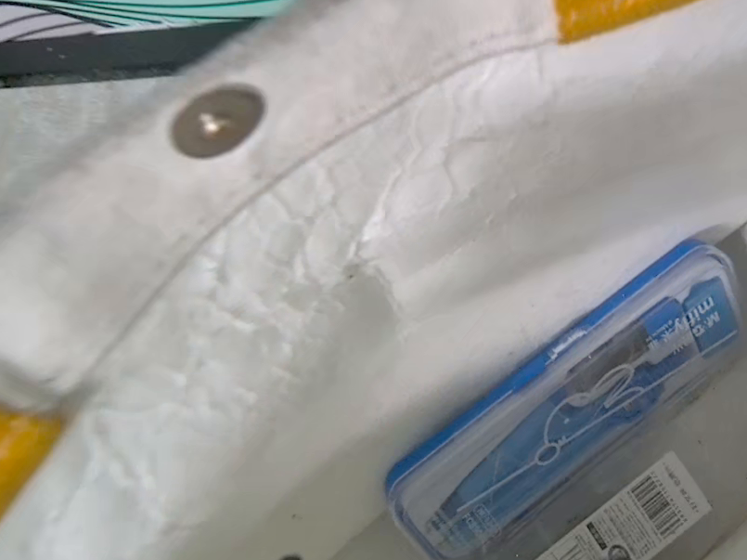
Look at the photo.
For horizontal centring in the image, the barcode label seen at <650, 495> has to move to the left.
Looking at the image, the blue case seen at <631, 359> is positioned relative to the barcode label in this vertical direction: up.
